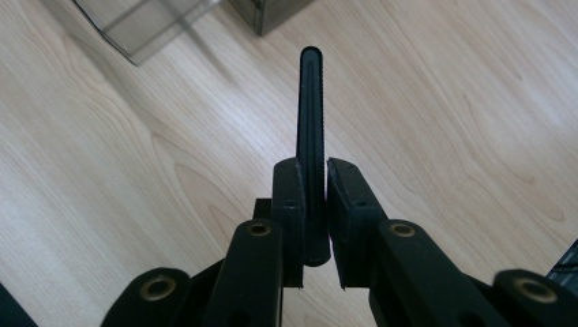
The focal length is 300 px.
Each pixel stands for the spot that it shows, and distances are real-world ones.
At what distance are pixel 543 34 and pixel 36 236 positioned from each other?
455 millimetres

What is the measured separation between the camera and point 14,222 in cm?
19.9

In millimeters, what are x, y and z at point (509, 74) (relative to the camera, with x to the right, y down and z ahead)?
(202, -82, 269)

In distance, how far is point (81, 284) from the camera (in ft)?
0.658

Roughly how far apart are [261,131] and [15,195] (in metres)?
0.174

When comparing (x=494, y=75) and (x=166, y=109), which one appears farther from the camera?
(x=494, y=75)

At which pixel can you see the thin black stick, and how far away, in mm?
(311, 123), 93 mm

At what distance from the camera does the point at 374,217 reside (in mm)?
74

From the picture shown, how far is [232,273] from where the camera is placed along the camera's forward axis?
0.056m

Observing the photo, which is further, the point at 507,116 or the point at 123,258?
the point at 507,116

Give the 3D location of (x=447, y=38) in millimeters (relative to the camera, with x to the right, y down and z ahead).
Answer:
(143, -112, 264)

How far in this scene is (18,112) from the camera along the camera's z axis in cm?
20.7

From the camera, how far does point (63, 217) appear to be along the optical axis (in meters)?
0.204

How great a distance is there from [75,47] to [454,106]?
30.7cm

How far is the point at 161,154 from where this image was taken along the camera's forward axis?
0.218 metres

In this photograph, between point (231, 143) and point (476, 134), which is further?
point (476, 134)

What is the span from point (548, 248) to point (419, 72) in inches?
7.41

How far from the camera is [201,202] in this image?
218 mm
